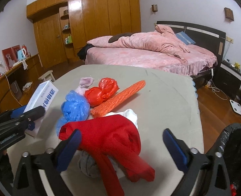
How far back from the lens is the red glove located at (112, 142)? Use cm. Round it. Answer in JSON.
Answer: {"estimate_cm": 11}
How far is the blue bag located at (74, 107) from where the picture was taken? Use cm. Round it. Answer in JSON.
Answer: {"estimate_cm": 20}
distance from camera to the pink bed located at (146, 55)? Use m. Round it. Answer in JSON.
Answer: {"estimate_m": 0.80}
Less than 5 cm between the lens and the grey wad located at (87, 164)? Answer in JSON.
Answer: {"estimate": false}
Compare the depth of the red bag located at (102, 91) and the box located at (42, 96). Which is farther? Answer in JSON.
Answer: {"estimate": "red bag"}
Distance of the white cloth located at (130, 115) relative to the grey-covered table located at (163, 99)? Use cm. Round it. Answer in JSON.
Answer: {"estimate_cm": 13}
